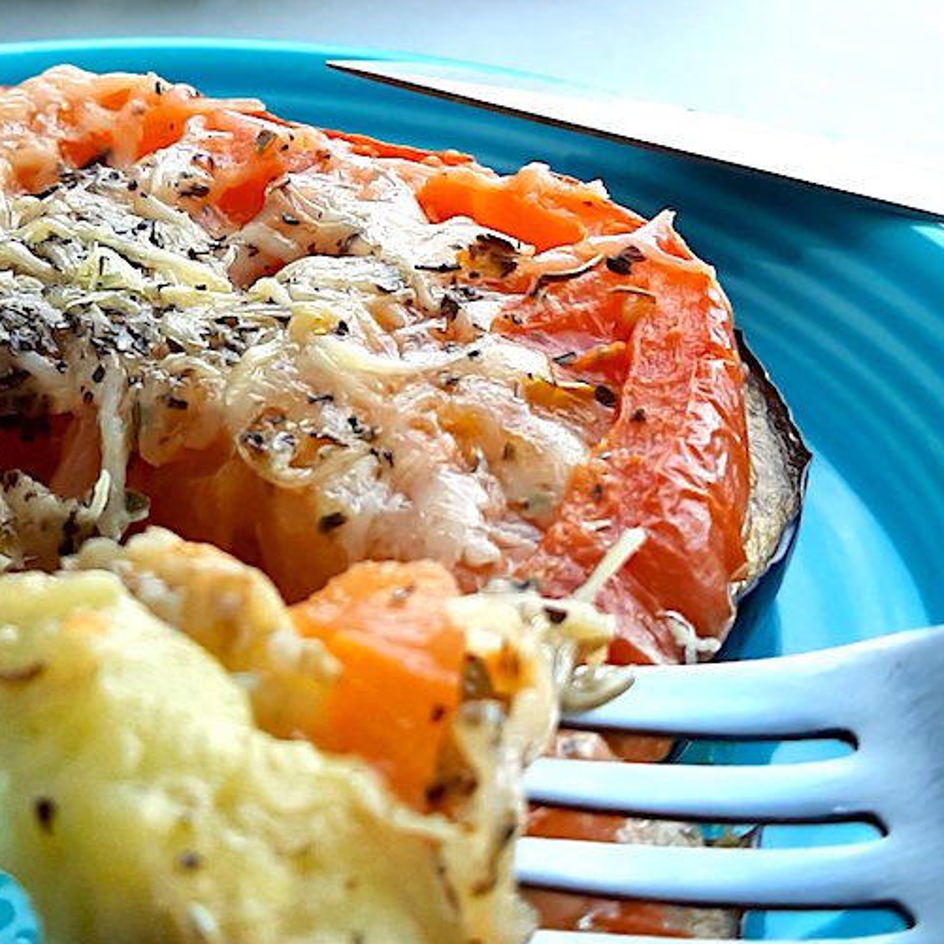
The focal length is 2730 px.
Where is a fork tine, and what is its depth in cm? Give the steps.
Position in the image: (711, 871)
Opposite edges: (519, 865), (880, 877)
Apparent size = √((880 − 519)² + (877 − 865)²) = 361 px
Actual size ≈ 2.5 cm
Depth = focal length × actual size / apparent size = 2730 × 2.5 / 361 = 18.9 cm
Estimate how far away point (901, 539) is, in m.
0.23
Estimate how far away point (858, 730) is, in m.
0.20
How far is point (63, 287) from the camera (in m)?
0.23
